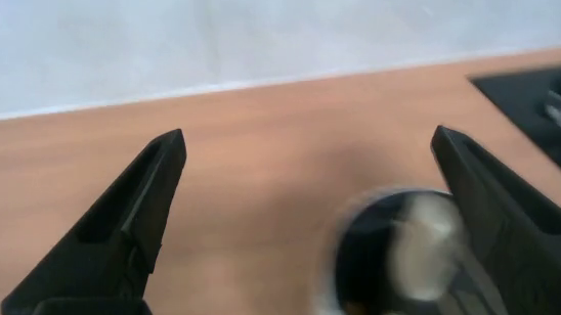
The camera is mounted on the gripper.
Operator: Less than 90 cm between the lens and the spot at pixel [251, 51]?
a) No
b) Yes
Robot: b
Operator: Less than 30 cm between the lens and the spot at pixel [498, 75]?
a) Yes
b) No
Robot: b
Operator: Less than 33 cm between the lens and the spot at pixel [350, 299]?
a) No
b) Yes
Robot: b
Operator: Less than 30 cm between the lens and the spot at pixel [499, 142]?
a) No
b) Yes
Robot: a
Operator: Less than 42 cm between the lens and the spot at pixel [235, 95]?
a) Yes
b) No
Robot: b
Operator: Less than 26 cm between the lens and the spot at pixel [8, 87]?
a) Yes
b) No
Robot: b
